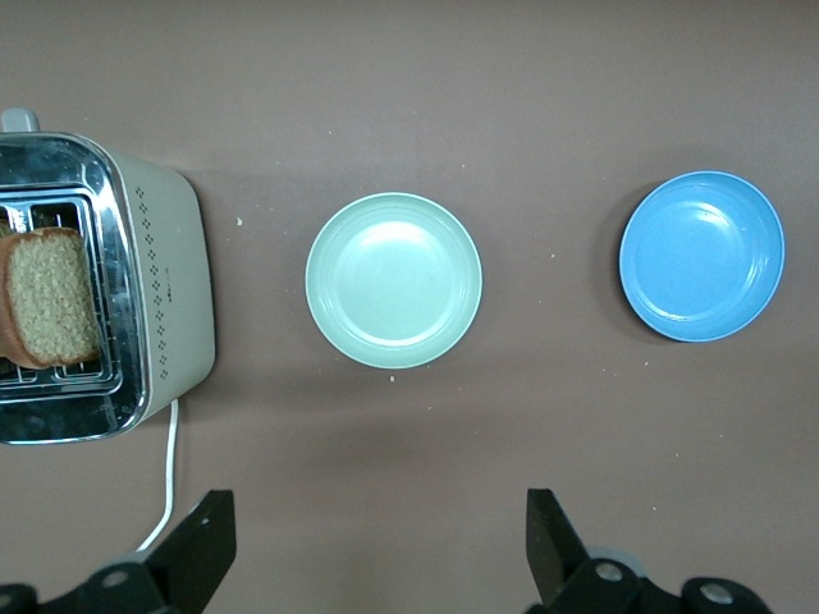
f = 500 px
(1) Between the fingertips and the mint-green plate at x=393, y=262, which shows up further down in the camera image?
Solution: the fingertips
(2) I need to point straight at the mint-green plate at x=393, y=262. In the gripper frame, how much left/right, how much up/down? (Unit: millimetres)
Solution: 14 to the left and 83 up
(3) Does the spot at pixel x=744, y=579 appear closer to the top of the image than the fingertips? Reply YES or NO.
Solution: NO
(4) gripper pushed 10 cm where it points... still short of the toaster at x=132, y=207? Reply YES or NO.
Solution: YES
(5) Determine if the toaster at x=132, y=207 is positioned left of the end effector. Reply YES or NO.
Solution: YES
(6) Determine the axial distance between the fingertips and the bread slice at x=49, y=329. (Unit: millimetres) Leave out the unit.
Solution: 209
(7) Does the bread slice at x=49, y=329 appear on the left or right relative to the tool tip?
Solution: left
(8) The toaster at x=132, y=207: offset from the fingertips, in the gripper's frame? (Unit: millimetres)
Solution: 220 to the left, 126 up and 249 forward
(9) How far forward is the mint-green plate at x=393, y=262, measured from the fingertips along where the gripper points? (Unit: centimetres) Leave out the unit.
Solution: 41.8
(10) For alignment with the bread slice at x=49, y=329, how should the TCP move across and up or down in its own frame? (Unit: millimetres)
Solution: 265 to the left and 31 up
